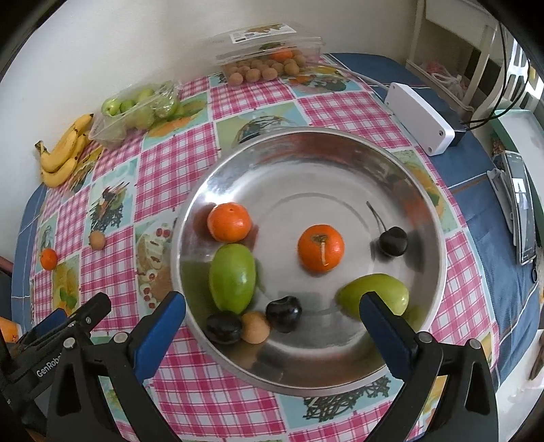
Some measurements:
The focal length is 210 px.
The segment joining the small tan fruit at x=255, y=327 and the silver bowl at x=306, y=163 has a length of 6.3 inches.
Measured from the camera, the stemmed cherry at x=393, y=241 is 6.0 inches away.
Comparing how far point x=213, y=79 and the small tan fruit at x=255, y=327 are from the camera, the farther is point x=213, y=79.
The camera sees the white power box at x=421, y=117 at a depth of 7.1 inches.
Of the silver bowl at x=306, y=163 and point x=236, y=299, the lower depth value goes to point x=236, y=299.
